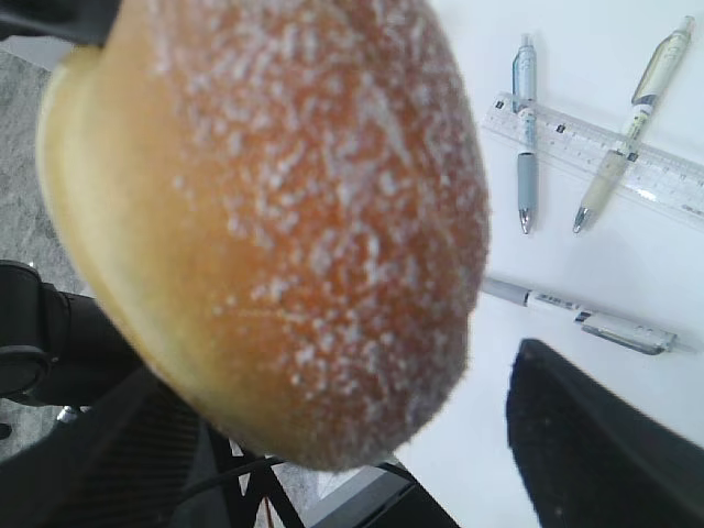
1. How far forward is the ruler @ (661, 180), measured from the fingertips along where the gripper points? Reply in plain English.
Only counting the approach direction, the ruler @ (661, 180) is forward of the fingertip plane by 207 millimetres.
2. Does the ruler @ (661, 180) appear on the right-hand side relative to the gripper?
yes
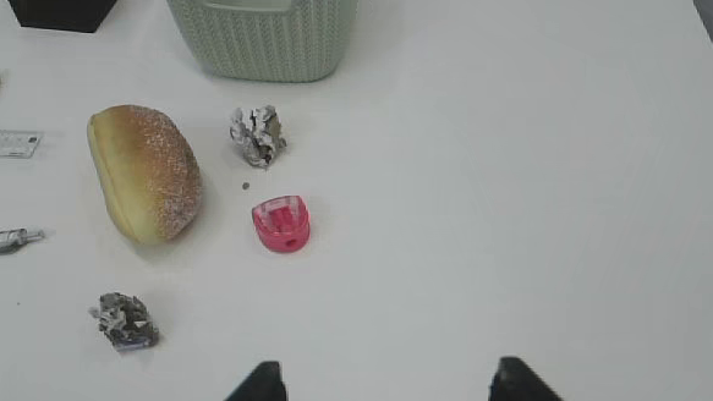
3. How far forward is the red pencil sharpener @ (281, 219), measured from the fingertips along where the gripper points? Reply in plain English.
Only counting the approach direction, the red pencil sharpener @ (281, 219) is forward of the fingertip plane by 281 millimetres.
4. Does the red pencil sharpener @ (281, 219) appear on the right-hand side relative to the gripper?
no
